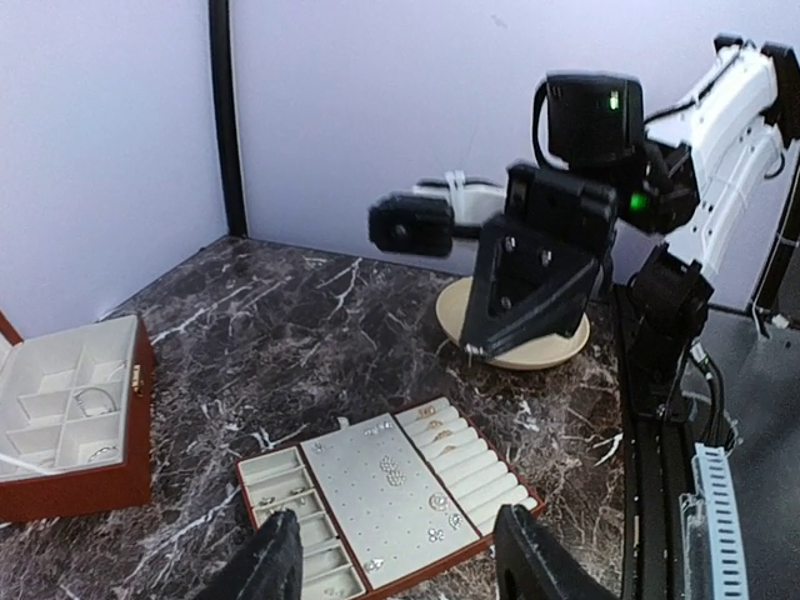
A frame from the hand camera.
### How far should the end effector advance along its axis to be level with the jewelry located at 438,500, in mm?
156 mm.

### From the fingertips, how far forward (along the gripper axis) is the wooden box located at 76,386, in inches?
9.5 in.

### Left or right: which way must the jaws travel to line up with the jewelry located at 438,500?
Right.

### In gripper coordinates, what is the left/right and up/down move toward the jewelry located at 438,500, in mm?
34 mm right; 178 mm down.

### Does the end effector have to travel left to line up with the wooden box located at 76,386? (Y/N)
Y.

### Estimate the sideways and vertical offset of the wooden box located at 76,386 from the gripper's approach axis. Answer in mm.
344 mm left; 150 mm down.

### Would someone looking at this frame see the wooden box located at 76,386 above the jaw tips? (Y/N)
Y.

